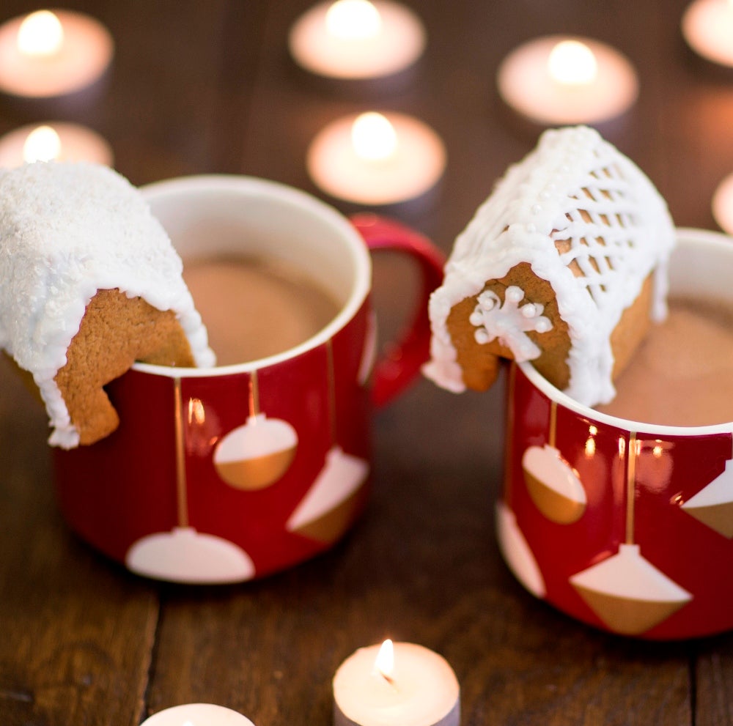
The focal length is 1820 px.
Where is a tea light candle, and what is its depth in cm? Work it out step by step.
Location: (566, 81)
Edge pixels: (496, 78), (637, 84)
Span in pixels = √((637 − 496)² + (84 − 78)²) = 141 px
Physical span ≈ 4.4 cm
Depth = focal length × physical span ÷ span in pixels = 1820 × 4.4 ÷ 141 = 56.8 cm
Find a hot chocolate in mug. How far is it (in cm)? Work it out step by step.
Location: (259, 413)
Edge pixels: (162, 577), (335, 211)
Span in pixels = √((335 − 162)² + (577 − 211)²) = 405 px
Physical span ≈ 9.7 cm
Depth = focal length × physical span ÷ span in pixels = 1820 × 9.7 ÷ 405 = 43.6 cm
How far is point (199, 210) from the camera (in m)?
0.464
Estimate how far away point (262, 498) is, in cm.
43.1
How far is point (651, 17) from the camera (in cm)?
60.4
